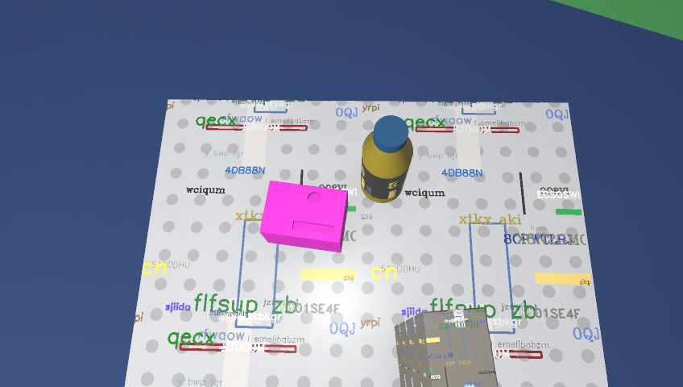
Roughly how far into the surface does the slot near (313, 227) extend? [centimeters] 0.4
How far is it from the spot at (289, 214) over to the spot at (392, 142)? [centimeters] 13.4
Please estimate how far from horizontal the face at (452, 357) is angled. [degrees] 0
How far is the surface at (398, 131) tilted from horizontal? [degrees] 0
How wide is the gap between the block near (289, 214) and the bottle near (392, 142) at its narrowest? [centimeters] 2.2
